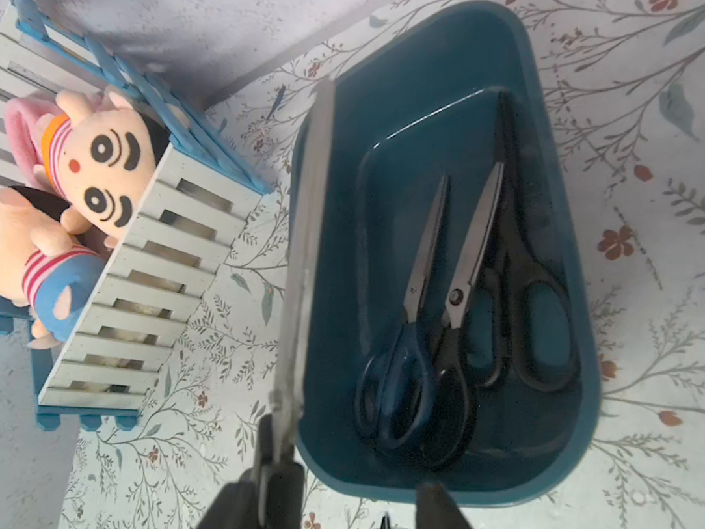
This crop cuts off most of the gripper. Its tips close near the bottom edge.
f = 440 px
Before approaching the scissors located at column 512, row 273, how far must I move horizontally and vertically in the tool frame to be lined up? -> 0.104 meters to the right, 0.031 meters down
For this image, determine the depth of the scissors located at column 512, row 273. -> About 0.254 meters
